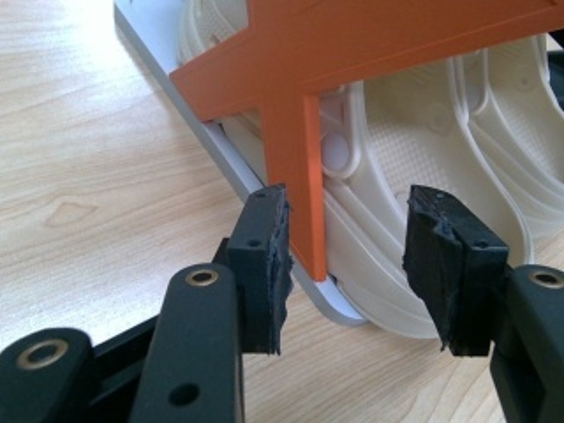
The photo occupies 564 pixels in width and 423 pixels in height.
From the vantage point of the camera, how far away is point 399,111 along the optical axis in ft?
0.706

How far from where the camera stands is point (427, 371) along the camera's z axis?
0.633ft

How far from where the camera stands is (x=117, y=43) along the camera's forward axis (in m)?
0.243

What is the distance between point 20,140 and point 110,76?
2.45 inches

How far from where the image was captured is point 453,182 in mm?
197

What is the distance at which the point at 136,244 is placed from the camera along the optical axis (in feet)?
0.605

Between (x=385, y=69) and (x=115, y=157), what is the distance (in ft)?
0.490

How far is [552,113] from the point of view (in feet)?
0.791

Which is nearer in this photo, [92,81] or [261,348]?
[261,348]

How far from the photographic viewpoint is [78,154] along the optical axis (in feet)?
0.652

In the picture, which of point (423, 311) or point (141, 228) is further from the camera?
point (141, 228)

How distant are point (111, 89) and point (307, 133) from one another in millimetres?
137

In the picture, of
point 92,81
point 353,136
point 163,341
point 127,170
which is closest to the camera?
point 163,341

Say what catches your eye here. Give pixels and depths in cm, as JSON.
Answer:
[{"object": "orange side brace", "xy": [298, 177], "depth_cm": 16.3}]

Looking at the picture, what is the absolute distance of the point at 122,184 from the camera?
0.648ft

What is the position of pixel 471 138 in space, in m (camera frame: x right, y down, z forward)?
(0.096, -0.037, 0.187)

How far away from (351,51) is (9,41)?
204 mm

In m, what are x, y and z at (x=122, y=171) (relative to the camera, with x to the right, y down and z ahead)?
(-0.081, -0.020, 0.201)
